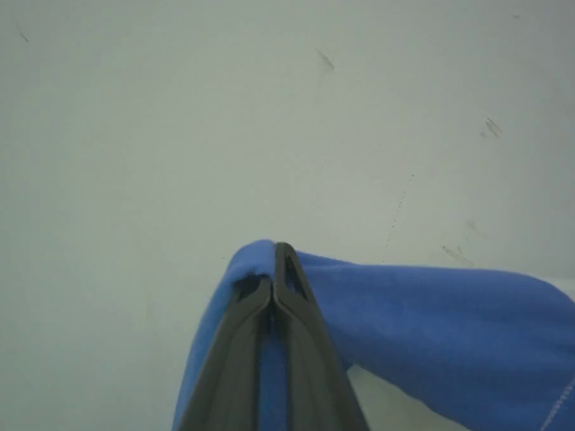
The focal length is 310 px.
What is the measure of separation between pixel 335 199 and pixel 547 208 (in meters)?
0.160

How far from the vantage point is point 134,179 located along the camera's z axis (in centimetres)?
23.0

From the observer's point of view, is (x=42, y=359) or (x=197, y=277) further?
(x=42, y=359)

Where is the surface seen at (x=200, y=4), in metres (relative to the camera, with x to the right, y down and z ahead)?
(-0.059, -0.142, 0.203)

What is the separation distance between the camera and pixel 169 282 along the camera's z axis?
251 millimetres

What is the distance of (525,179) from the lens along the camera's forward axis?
9.06 inches

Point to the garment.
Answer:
(437,330)

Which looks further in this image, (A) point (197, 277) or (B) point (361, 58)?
(A) point (197, 277)

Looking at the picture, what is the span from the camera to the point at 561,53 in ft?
0.692

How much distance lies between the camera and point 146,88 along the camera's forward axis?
0.212m

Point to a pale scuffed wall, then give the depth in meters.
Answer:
(195,113), 0.220 meters

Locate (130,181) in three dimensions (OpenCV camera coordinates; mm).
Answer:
(-117, -25, 230)

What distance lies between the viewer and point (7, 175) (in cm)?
23.0

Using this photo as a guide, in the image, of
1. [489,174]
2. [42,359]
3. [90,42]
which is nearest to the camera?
[90,42]

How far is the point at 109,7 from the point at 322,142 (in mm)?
170

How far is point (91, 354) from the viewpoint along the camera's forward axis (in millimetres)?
277

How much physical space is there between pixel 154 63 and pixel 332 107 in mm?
126

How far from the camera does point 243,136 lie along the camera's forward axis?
0.737 ft

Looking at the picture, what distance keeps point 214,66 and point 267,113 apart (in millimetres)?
49
